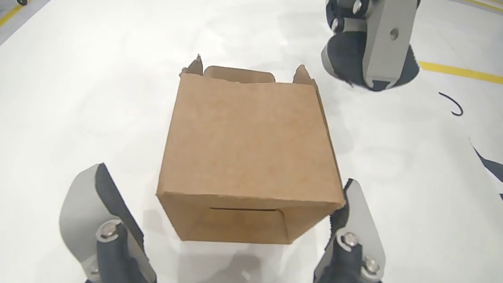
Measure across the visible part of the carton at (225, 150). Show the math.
True size: about 7.7 cm
Edges: (165, 148), (334, 154)
Apparent size = sqrt((334 - 165)^2 + (154 - 148)^2) = 169 px
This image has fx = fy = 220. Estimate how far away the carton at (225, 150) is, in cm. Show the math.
Depth = focal length * true size / apparent size = 220 * 7.7 / 169 = 10.0 cm
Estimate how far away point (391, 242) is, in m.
0.166
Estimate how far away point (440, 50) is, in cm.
148.0
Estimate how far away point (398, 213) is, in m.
0.180
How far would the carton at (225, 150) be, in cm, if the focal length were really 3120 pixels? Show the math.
Depth = focal length * true size / apparent size = 3120 * 7.7 / 169 = 142.2 cm
